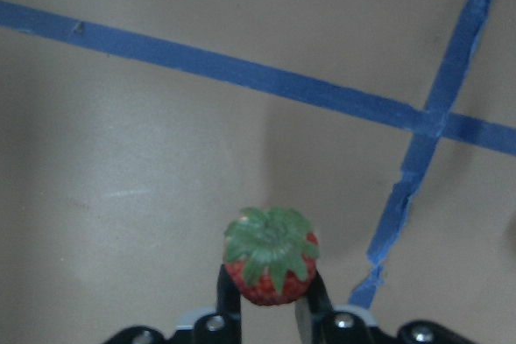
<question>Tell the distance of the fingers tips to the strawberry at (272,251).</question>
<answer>4.0 cm</answer>
